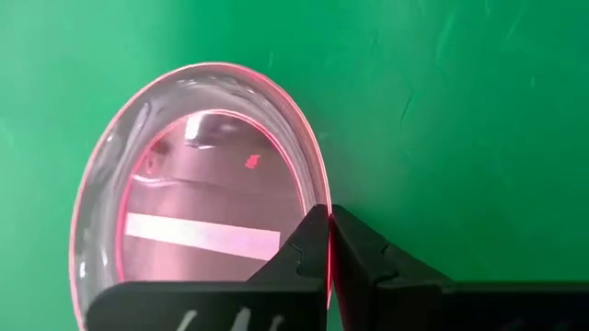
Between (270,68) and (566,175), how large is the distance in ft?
0.384

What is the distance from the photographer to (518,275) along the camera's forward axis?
0.094m

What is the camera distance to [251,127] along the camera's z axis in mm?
134

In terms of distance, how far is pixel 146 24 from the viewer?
0.171m

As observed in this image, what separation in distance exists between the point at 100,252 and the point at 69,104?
0.099 metres

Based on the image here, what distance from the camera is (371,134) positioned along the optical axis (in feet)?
0.384

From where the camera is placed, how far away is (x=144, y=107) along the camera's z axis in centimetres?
15.6

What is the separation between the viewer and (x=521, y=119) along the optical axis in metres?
0.099

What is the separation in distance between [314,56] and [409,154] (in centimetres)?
5.9

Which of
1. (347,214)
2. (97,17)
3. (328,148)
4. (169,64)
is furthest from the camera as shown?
(97,17)

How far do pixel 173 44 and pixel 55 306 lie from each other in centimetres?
16.3

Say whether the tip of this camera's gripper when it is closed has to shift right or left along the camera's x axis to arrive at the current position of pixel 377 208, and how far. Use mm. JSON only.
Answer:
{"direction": "right", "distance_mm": 20}

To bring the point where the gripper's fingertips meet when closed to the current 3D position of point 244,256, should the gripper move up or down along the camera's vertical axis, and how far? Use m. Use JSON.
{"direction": "down", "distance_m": 0.020}

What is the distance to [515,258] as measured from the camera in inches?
3.75

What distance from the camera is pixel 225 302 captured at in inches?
1.40

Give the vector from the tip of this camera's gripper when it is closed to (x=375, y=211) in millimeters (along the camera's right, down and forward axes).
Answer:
(19, -3, 3)

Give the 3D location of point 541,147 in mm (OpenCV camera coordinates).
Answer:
(80, -7, 96)

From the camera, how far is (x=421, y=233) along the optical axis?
0.106 metres

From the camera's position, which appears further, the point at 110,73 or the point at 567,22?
the point at 110,73

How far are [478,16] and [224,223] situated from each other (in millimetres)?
132

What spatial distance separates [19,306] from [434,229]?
0.238 meters

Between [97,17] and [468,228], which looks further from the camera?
[97,17]

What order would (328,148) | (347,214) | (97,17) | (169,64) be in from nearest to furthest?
(347,214)
(328,148)
(169,64)
(97,17)

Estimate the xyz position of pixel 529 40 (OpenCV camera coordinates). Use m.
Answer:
(0.080, -0.044, 0.101)

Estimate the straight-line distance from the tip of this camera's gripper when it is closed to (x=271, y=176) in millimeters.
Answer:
33

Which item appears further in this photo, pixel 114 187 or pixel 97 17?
pixel 97 17

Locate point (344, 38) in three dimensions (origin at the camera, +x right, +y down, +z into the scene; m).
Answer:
(0.020, -0.055, 0.126)
